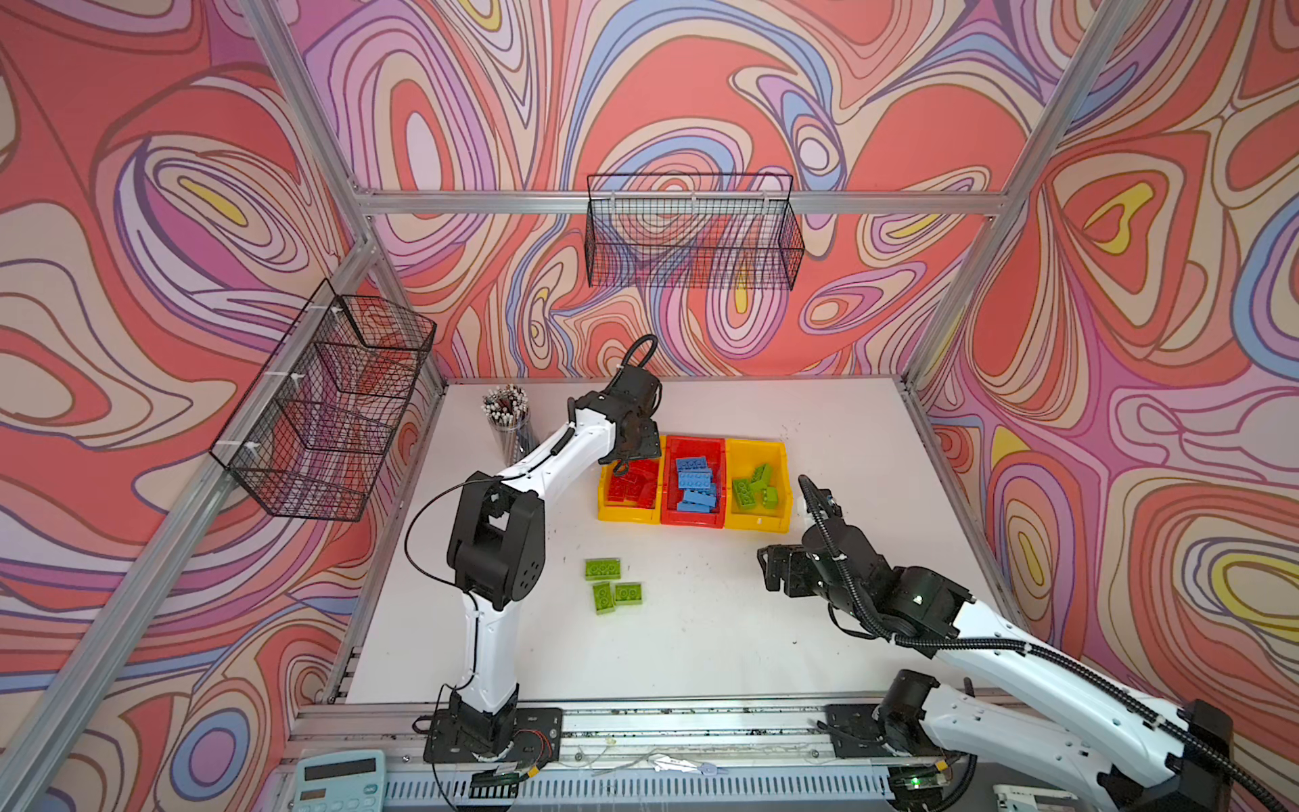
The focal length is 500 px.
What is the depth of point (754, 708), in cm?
78.0
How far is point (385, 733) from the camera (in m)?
0.756
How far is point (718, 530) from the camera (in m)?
0.961
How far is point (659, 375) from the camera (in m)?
1.285
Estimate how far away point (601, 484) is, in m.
0.959
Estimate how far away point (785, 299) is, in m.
1.131
